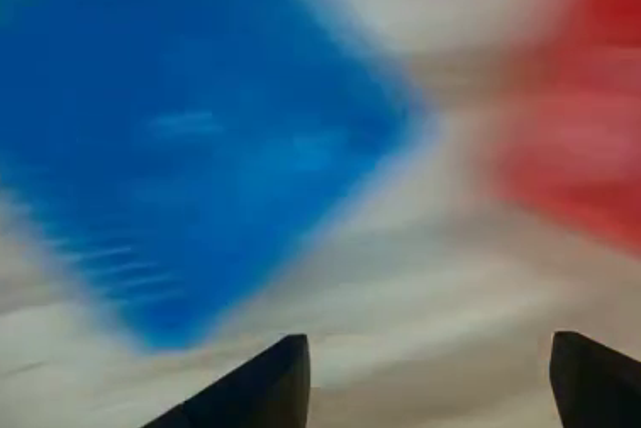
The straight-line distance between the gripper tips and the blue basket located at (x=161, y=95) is 174 millimeters.
